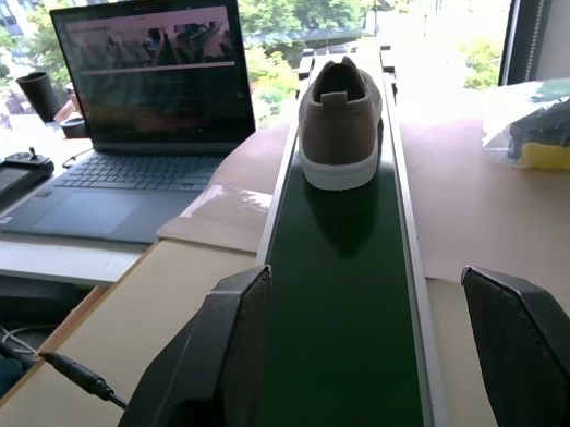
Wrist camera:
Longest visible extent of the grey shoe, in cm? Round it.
9
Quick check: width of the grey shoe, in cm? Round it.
5
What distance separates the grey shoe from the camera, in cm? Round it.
28
